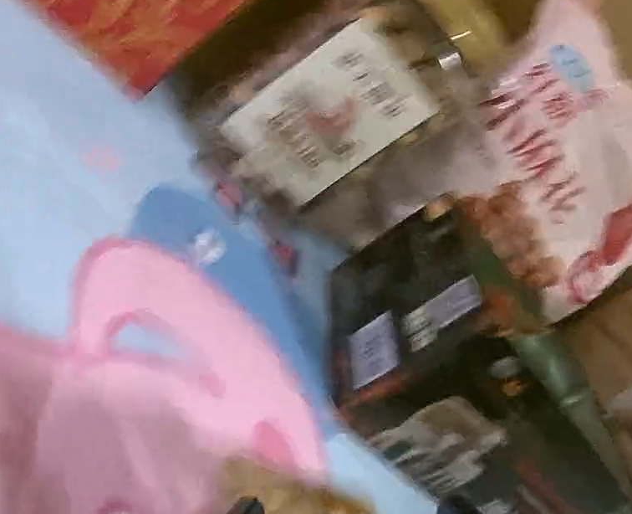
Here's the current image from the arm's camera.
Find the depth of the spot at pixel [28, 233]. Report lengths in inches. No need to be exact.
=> 7 in.
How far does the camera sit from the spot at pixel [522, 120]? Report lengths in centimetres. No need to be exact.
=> 36 cm.
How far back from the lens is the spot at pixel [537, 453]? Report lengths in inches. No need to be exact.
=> 11 in.
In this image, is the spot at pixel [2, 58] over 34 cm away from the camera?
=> Nope.
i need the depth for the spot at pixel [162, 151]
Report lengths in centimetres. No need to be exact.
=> 27 cm.
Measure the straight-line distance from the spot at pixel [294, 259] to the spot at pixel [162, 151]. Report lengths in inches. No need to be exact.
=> 4 in.
